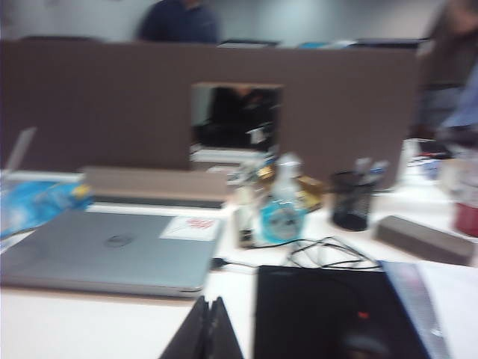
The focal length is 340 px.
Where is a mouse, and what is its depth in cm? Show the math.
Pixel: (362, 340)
Edge pixels: (338, 335), (385, 335)
Apparent size = 385 - 338 = 47 px
Actual size ≈ 4.9 cm
Depth = focal length · actual size / apparent size = 340 · 4.9 / 47 = 35.4 cm
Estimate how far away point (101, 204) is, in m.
0.774
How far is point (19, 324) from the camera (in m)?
0.412
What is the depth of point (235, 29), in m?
4.112
